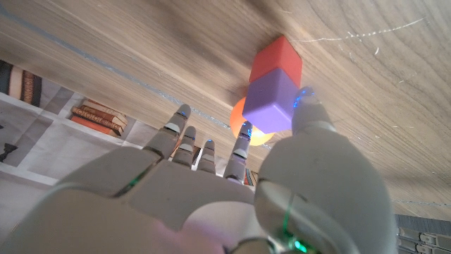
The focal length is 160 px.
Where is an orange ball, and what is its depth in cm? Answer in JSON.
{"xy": [257, 141], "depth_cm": 23.8}
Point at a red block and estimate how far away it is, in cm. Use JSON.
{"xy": [279, 56], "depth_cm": 14.9}
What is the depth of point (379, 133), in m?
0.254
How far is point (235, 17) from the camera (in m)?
0.163
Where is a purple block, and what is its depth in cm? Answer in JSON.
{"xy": [271, 92], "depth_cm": 13.6}
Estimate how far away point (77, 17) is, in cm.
22.0
